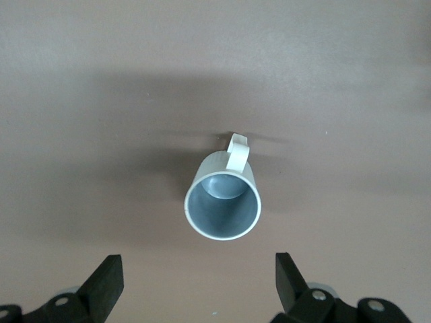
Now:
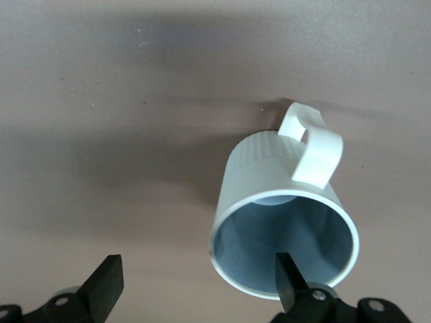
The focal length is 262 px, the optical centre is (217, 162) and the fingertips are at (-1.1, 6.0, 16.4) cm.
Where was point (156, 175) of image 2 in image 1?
[152, 181]
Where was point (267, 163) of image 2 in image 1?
[217, 163]
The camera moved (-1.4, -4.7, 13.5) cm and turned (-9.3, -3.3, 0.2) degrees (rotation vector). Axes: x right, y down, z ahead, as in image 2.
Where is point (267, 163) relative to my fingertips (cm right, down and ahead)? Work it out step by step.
Match in image 1: (217, 163)
Lens distortion: small
Without the rotation = (217, 163) rotated by (9.3, 3.3, -0.2) degrees = (232, 120)
Shift in y = 120 - 163 = -43 px
Pixels from centre = 120 - 162 = -42 px
Depth = (focal length * move down - pixels from centre * move ahead) / shift = (262 * (-4.7) - (-42) * 13.5) / (-43) = (-1231.4 - (-567)) / (-43) = -664.4 / (-43) = 15.5 cm
Right of the camera = (x - centre x) * depth / focal length = (267 - 217) * 15.5 / 262 = 3.0 cm
Down from the camera = (y - centre y) * depth / focal length = (163 - 162) * 15.5 / 262 = 0.1 cm
Offset = (right, down, depth) - fingertips = (3.0, 0.1, 15.5) - (-1.1, 6.0, 16.4) = (4.1, -5.9, -0.9) cm
Between the fingers? no
